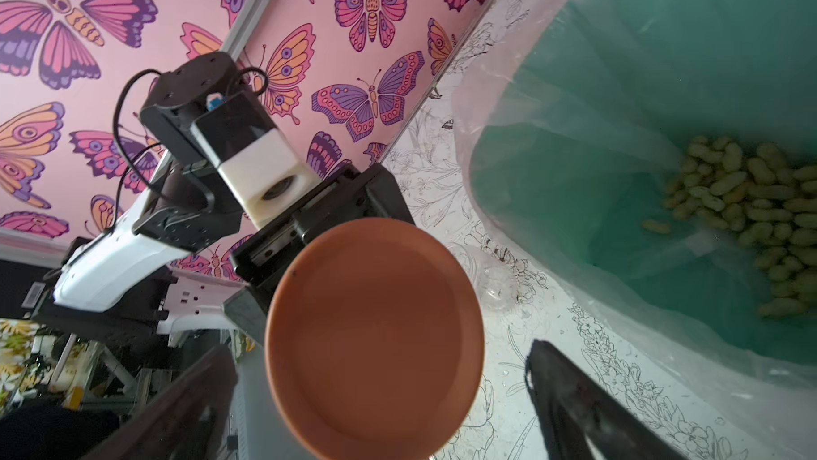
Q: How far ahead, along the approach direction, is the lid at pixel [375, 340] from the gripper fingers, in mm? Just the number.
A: 12
